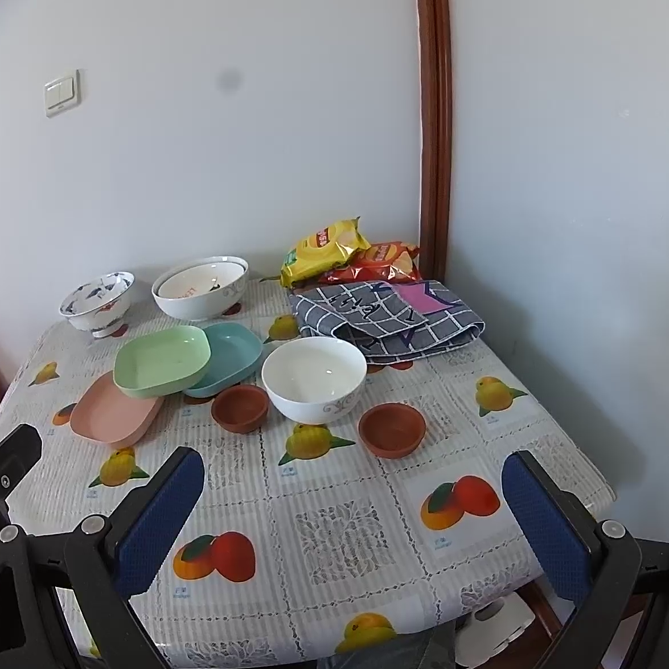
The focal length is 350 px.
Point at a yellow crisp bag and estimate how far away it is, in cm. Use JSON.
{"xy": [332, 246], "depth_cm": 63.4}
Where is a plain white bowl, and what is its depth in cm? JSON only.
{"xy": [313, 377], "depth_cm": 44.1}
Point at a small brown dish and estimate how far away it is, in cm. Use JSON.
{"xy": [392, 429], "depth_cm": 37.9}
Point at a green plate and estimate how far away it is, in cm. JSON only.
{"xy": [164, 362], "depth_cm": 45.5}
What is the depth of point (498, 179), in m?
0.567
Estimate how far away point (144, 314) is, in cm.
64.1
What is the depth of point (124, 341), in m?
0.562
